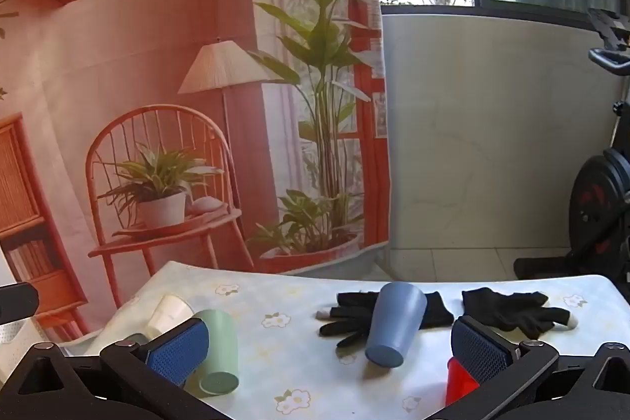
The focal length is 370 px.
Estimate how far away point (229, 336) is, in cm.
45.6
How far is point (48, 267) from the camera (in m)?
0.78
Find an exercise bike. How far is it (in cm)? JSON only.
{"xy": [615, 222], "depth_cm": 92.4}
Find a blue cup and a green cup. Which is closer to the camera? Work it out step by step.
Blue cup: pixel (401, 303), depth ≈ 46.9 cm
Green cup: pixel (217, 373), depth ≈ 40.3 cm
Compare the depths: 40.3 < 46.9
Closer: green cup
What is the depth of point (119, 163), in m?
0.80
